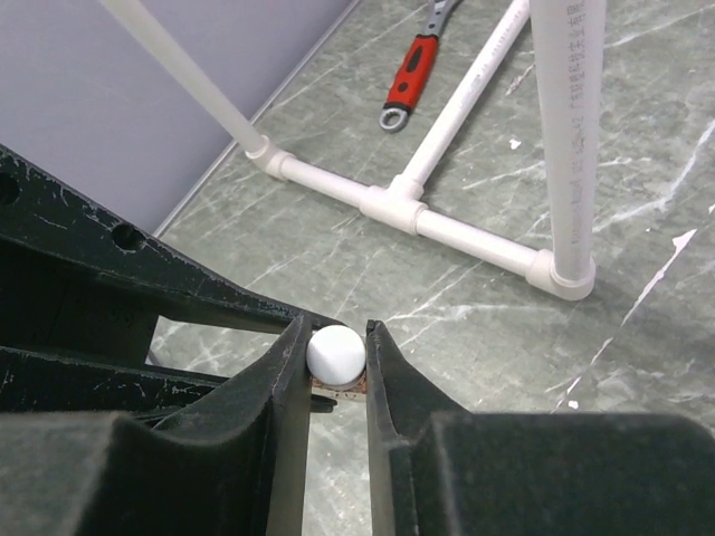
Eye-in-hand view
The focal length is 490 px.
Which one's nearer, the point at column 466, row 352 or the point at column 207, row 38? point at column 466, row 352
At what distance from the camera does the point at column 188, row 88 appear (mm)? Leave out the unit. 478
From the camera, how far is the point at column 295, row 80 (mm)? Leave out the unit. 668
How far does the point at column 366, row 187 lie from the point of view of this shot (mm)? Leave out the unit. 520
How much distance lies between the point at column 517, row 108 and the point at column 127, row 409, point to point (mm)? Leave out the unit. 486
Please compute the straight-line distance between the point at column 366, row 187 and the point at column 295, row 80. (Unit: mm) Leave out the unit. 246
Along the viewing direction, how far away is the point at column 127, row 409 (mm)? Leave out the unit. 134
